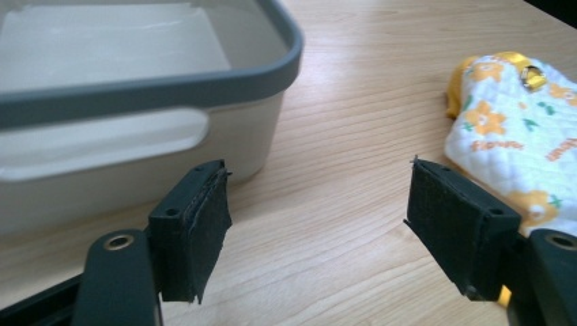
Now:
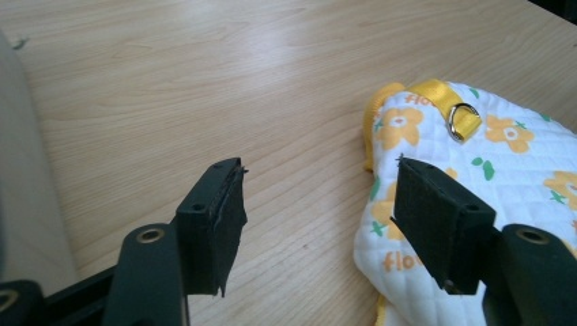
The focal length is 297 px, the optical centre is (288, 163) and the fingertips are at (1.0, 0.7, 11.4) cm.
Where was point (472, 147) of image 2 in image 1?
[538, 97]
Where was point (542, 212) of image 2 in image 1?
out of view
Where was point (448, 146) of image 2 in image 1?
[520, 91]
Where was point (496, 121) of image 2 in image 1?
[557, 88]
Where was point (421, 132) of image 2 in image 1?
[502, 76]
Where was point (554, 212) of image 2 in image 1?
out of view
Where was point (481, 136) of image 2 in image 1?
[545, 93]
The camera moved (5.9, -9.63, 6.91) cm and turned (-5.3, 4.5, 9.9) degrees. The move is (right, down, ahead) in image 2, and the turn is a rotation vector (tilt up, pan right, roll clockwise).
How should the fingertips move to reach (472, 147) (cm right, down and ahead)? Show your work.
Same point in image 1: (538, 97)
Lens distortion: small
Without the rotation = (538, 97) rotated by (5.3, -4.5, -9.9) degrees = (491, 33)
Disparity in y = 33 − 147 = -114 px
Pixels from centre = 33 − 163 = -130 px
Depth = (focal length × move down − pixels from centre × move ahead) / disparity = (297 × (-9.63) − (-130) × 6.91) / (-114) = (-2860.11 − (-898.3)) / (-114) = -1961.81 / (-114) = 17.2 cm
Right of the camera = (x − centre x) × depth / focal length = (472 − 288) × 17.2 / 297 = 10.7 cm
Down from the camera = (y − centre y) × depth / focal length = (147 − 163) × 17.2 / 297 = -0.9 cm
Offset = (right, down, depth) − fingertips = (10.7, -0.9, 17.2) − (1.0, 0.7, 11.4) = (9.7, -1.6, 5.8) cm
Between the fingers? no
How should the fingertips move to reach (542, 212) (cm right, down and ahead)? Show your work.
Same point in image 1: out of view, so can't triangulate
Depth by eye ≈ 14.2 cm
Right of the camera ≈ 12.3 cm
Down from the camera ≈ 2.4 cm
Offset = (right, down, depth) − fingertips = (12.3, 2.4, 14.2) − (1.0, 0.7, 11.4) = (11.3, 1.7, 2.8) cm
Between the fingers? no
